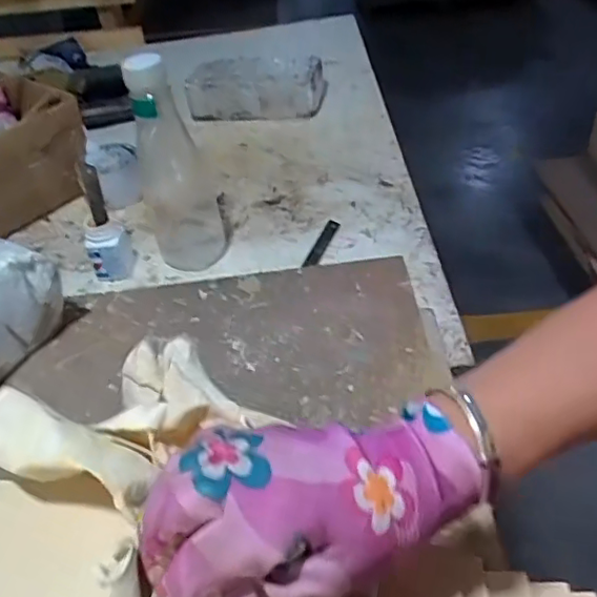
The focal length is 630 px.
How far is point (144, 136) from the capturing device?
634 mm

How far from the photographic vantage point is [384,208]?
0.76 m

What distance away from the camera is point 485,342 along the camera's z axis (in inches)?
66.96

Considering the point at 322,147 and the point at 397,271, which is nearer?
the point at 397,271

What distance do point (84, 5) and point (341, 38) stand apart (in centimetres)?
58.7

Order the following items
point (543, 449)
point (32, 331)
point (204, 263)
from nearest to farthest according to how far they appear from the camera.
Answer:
point (543, 449)
point (32, 331)
point (204, 263)

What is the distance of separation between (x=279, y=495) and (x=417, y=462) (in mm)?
69

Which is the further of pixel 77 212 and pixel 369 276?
pixel 77 212

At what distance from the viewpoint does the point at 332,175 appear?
85.0 centimetres

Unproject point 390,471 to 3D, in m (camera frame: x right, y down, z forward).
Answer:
(0.039, 0.073, 0.267)

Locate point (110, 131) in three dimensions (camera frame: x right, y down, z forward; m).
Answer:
(-0.308, -0.274, 1.043)

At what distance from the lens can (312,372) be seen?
0.55 m

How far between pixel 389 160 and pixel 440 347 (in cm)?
36.7

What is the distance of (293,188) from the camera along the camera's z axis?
0.83 meters

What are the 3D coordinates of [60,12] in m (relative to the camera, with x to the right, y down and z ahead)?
(-0.518, -0.623, 1.380)

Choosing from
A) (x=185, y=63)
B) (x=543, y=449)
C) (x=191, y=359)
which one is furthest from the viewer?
(x=185, y=63)

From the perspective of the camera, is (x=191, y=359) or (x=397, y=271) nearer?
(x=191, y=359)

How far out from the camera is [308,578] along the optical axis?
9.72 inches

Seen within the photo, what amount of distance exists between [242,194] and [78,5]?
0.83 m

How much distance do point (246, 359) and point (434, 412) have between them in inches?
12.13

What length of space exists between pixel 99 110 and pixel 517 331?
4.091ft

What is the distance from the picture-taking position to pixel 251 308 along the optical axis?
63.3 centimetres

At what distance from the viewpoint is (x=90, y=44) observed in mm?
1446
